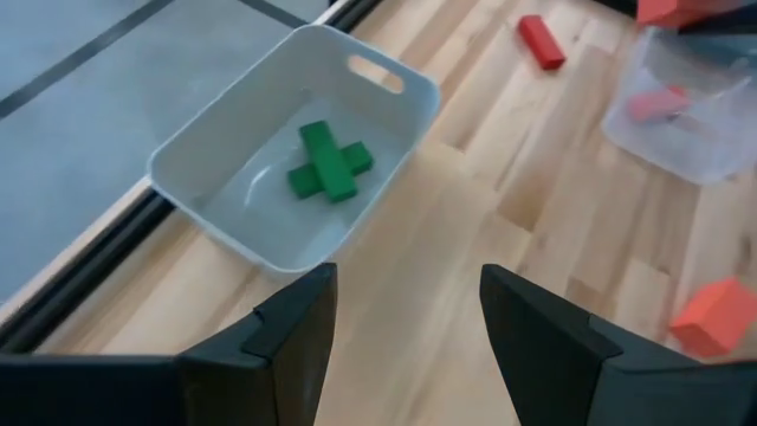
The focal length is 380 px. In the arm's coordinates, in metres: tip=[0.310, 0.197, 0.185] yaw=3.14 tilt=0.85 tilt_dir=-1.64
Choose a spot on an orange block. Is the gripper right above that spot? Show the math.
Orange block: at (711, 324)
Spot straight below the gripper: (375, 369)
Error right in the image ~ 0.256 m
Error up in the image ~ 0.028 m
Image right, in the arm's axes = (cos(yaw), sin(yaw)) = (cos(3.14), sin(3.14)) = (-1.000, 0.002)
Image up, in the arm's axes = (-sin(yaw), cos(yaw)) = (-0.002, -1.000)
Move = error right * image right + error up * image up = 0.256 * (-1.000, 0.002) + 0.028 * (-0.002, -1.000) = (-0.256, -0.027) m
New position = tip + move = (0.310, 0.197) + (-0.256, -0.027) = (0.054, 0.170) m
Length of the move = sqrt((-0.256)**2 + (-0.027)**2) = 0.257 m
Lined up (within 0.02 m)? 0.257 >= 0.02, so no
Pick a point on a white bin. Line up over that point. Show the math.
White bin: at (219, 167)
Spot straight below the gripper: (375, 369)
Error right in the image ~ -0.133 m
Error up in the image ~ 0.153 m
Image right, in the arm's axes = (cos(yaw), sin(yaw)) = (cos(3.14), sin(3.14)) = (-1.000, 0.002)
Image up, in the arm's axes = (-sin(yaw), cos(yaw)) = (-0.002, -1.000)
Move = error right * image right + error up * image up = -0.133 * (-1.000, 0.002) + 0.153 * (-0.002, -1.000) = (0.133, -0.153) m
New position = tip + move = (0.310, 0.197) + (0.133, -0.153) = (0.443, 0.044) m
Length of the move = sqrt(0.133**2 + (-0.153)**2) = 0.203 m
Already lined up (within 0.02 m)? 0.203 >= 0.02, so no
